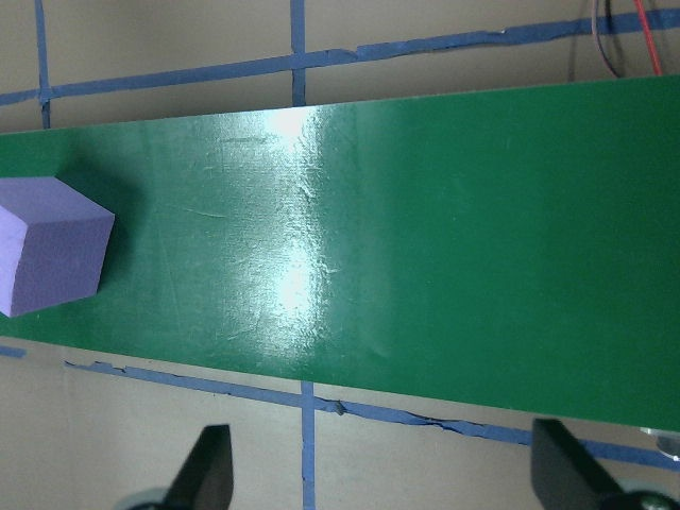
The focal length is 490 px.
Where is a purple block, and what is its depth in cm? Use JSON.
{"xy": [55, 231], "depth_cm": 27.8}
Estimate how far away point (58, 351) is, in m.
0.45
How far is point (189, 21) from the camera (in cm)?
35.4
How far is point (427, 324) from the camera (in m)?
0.24
